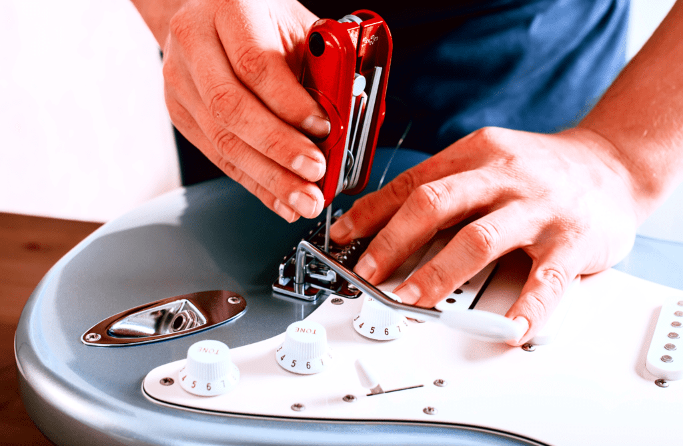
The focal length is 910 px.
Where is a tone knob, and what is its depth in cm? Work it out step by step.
Position in the image: (209, 369)
Endpoints: (186, 390), (229, 350)
Span in the image = √((229 − 186)² + (390 − 350)²) = 59 px
Physical span ≈ 2.7 cm
Depth = focal length × physical span ÷ span in the image = 910 × 2.7 ÷ 59 = 41.6 cm
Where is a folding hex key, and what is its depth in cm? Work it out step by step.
Position in the image: (348, 94)
Endpoints: (345, 193), (349, 15)
Span in the image = √((349 − 345)² + (193 − 15)²) = 178 px
Physical span ≈ 8.6 cm
Depth = focal length × physical span ÷ span in the image = 910 × 8.6 ÷ 178 = 44.0 cm
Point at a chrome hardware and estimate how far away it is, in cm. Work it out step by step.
Position in the image: (167, 318)
Endpoints: (81, 339), (245, 301)
Span in the image = √((245 − 81)² + (339 − 301)²) = 168 px
Physical span ≈ 8.7 cm
Depth = focal length × physical span ÷ span in the image = 910 × 8.7 ÷ 168 = 47.1 cm
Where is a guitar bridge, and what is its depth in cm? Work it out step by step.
Position in the image: (319, 270)
Endpoints: (276, 292), (370, 239)
Span in the image = √((370 − 276)² + (292 − 239)²) = 108 px
Physical span ≈ 5.9 cm
Depth = focal length × physical span ÷ span in the image = 910 × 5.9 ÷ 108 = 49.7 cm
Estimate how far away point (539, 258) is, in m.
0.492
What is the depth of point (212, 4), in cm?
46.9
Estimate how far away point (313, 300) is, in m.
0.488
